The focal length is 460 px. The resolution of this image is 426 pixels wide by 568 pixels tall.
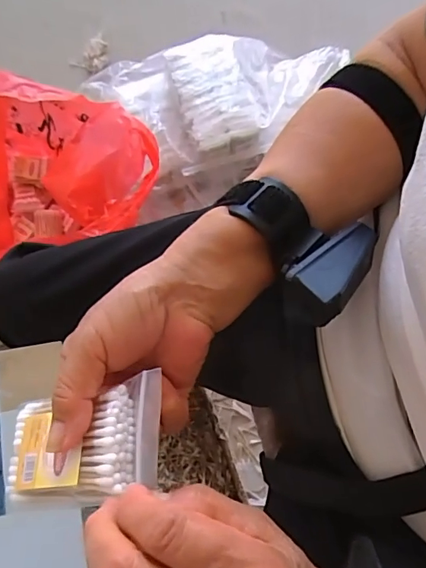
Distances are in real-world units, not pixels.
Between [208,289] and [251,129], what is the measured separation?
0.588 m

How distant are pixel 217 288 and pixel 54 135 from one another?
766 millimetres

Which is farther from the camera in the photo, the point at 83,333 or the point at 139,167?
the point at 139,167

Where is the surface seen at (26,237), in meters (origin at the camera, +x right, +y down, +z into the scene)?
(-0.364, -0.090, 0.875)

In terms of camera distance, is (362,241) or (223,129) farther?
(223,129)

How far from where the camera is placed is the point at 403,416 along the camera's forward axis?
273 mm

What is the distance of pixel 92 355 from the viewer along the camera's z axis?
22.6 centimetres

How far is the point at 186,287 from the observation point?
249 mm

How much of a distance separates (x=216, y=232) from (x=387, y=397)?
0.143 meters

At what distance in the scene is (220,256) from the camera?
0.258 m

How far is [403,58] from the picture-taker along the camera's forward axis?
0.281 metres

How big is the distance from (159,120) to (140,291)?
0.634 metres

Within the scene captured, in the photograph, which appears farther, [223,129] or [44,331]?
[223,129]

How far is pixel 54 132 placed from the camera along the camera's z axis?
88.8 centimetres

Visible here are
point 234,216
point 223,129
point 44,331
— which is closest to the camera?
point 234,216

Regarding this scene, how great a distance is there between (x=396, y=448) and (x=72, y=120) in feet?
2.588

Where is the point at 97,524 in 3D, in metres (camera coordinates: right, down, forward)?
(-0.048, 0.100, 0.184)

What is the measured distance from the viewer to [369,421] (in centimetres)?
28.7

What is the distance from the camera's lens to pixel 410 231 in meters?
0.202

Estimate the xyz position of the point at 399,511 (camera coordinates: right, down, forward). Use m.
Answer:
(0.109, 0.134, 0.272)

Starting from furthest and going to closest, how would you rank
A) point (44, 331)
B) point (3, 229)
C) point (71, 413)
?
1. point (3, 229)
2. point (44, 331)
3. point (71, 413)

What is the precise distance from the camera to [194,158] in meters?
0.777

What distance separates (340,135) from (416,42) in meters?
0.068
